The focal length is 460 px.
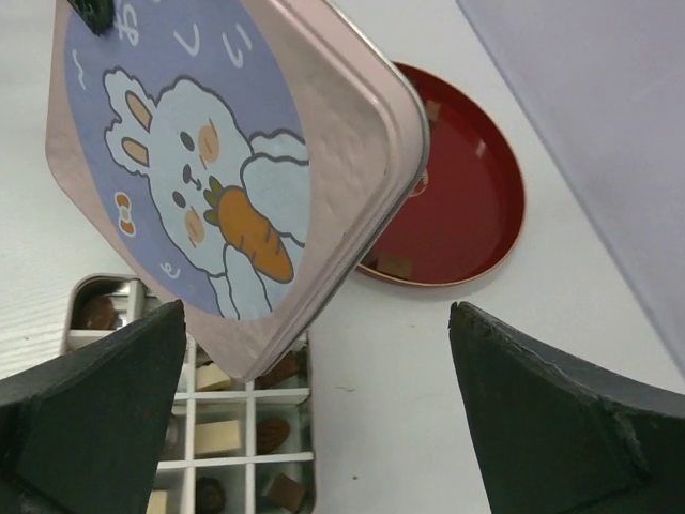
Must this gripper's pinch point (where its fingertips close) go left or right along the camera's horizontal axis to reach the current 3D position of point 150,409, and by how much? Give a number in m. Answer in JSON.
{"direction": "left", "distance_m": 0.041}

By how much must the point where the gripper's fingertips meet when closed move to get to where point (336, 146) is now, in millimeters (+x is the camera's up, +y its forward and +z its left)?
(51, -9, -7)

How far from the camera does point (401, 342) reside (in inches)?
17.86

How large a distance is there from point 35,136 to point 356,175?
1.391ft

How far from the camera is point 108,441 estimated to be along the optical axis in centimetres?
9.3

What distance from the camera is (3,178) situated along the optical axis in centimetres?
40.1

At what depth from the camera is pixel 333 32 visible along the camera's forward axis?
0.130 metres

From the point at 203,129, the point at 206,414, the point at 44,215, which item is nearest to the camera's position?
the point at 203,129

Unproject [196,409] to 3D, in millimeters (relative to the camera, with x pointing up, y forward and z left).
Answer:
(-117, 348, 112)

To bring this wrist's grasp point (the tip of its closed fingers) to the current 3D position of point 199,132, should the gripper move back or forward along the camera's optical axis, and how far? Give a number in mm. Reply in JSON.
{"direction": "forward", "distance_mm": 33}

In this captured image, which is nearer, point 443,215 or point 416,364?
point 416,364

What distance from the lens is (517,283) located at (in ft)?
1.729

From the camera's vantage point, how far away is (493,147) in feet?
1.924

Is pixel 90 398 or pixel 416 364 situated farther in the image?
pixel 416 364

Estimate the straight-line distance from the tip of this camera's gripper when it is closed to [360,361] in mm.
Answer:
295

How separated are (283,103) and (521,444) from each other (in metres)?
0.117

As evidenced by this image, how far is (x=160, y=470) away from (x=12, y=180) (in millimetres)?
294

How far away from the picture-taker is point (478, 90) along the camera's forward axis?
0.652 m

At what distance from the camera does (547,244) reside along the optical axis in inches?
22.28

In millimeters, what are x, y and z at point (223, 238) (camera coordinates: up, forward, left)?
(8, 198, 52)

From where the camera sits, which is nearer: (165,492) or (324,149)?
(324,149)

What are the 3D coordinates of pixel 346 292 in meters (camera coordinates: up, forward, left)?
(-0.035, 0.459, -0.003)

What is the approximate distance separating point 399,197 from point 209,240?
102mm

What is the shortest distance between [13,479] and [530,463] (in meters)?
0.092

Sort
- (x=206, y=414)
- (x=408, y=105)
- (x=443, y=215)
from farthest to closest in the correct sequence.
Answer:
(x=443, y=215) → (x=206, y=414) → (x=408, y=105)

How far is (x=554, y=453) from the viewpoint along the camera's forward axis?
0.277 feet

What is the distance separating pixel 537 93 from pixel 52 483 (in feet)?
2.360
